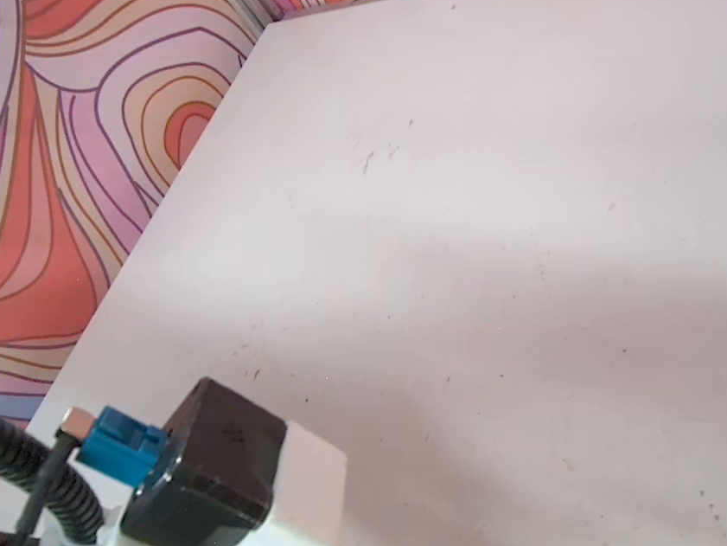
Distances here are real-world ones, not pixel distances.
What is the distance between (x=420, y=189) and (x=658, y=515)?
0.945 feet

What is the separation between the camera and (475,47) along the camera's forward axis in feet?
1.75

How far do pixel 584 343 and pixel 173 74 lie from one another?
63.0 centimetres

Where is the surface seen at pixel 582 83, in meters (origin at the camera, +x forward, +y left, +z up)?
(0.441, -0.163, 0.130)

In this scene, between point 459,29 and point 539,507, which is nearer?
point 539,507

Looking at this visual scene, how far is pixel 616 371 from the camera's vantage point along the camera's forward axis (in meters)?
0.31

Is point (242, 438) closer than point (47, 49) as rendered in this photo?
Yes

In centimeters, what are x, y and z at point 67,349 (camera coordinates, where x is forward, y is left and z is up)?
(70.4, 35.6, -8.9)

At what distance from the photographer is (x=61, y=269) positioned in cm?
69.3

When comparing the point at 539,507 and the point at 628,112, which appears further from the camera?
the point at 628,112

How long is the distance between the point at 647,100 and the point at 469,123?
0.14 m

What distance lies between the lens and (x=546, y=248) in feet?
1.25

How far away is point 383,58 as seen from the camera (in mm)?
613

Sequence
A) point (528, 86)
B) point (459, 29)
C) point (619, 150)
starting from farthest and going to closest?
point (459, 29) → point (528, 86) → point (619, 150)

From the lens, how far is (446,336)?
0.39m

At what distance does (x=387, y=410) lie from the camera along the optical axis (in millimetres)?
384

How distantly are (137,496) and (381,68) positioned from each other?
53.6 centimetres

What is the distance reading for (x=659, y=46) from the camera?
0.42 metres

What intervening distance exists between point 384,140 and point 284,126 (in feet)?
0.52

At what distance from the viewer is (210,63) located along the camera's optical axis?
798 millimetres

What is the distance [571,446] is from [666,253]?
120 millimetres

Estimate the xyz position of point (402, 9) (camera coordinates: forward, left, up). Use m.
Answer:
(0.643, -0.042, 0.260)

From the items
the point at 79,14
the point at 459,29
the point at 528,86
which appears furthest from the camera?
the point at 79,14
